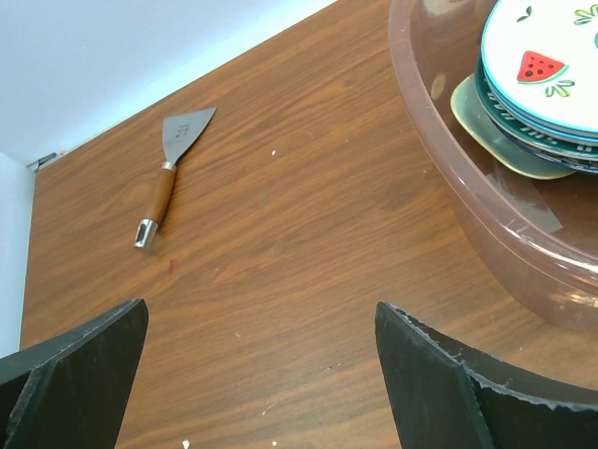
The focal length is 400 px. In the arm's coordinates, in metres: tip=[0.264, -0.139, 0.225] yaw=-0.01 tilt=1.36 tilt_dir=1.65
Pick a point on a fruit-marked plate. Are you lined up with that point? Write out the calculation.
Fruit-marked plate: at (547, 61)
Spot straight below the gripper: (369, 389)
Gap right in the image ≈ 0.181 m
Gap up in the image ≈ 0.224 m
Image right, in the arm's axes = (cos(yaw), sin(yaw)) = (cos(-0.01), sin(-0.01)) = (1.000, -0.010)
Image up, in the arm's axes = (-sin(yaw), cos(yaw)) = (0.010, 1.000)
Move = gap right × image right + gap up × image up = 0.181 × (1.000, -0.010) + 0.224 × (0.010, 1.000) = (0.183, 0.222) m
New position = tip + move = (0.264, -0.139) + (0.183, 0.222) = (0.447, 0.083) m
Length of the move = √(0.183² + 0.222²) = 0.288 m
Lined up (within 0.02 m)? 0.288 ≥ 0.02, so no
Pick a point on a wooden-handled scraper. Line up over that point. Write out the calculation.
Wooden-handled scraper: at (169, 167)
Spot straight below the gripper: (369, 389)
Gap right in the image ≈ -0.221 m
Gap up in the image ≈ 0.281 m
Image right, in the arm's axes = (cos(yaw), sin(yaw)) = (cos(-0.01), sin(-0.01)) = (1.000, -0.010)
Image up, in the arm's axes = (-sin(yaw), cos(yaw)) = (0.010, 1.000)
Move = gap right × image right + gap up × image up = -0.221 × (1.000, -0.010) + 0.281 × (0.010, 1.000) = (-0.218, 0.283) m
New position = tip + move = (0.264, -0.139) + (-0.218, 0.283) = (0.046, 0.144) m
Length of the move = √((-0.218)² + 0.283²) = 0.357 m
Lined up before the move (within 0.02 m)? 0.357 ≥ 0.02, so no
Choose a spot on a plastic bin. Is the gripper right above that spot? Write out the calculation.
Plastic bin: at (457, 172)
Spot straight below the gripper: (369, 389)
Gap right in the image ≈ 0.085 m
Gap up in the image ≈ 0.080 m
Image right, in the arm's axes = (cos(yaw), sin(yaw)) = (cos(-0.01), sin(-0.01)) = (1.000, -0.010)
Image up, in the arm's axes = (-sin(yaw), cos(yaw)) = (0.010, 1.000)
Move = gap right × image right + gap up × image up = 0.085 × (1.000, -0.010) + 0.080 × (0.010, 1.000) = (0.086, 0.079) m
New position = tip + move = (0.264, -0.139) + (0.086, 0.079) = (0.350, -0.060) m
Length of the move = √(0.086² + 0.079²) = 0.117 m
Lined up (within 0.02 m)? 0.117 ≥ 0.02, so no
